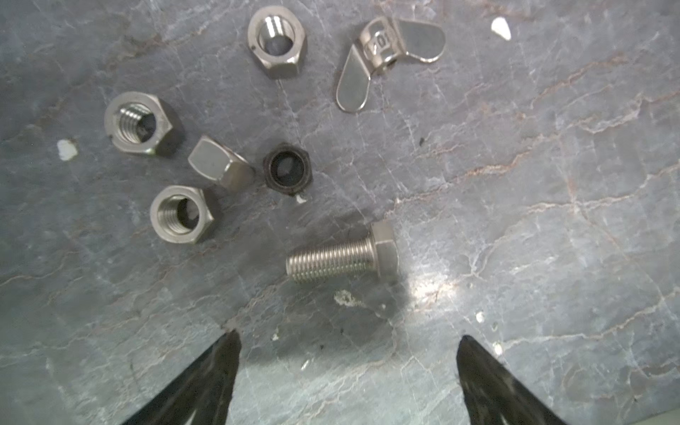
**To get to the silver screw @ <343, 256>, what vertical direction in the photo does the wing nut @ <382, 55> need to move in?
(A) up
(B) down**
(B) down

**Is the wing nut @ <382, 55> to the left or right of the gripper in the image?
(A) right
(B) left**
(A) right

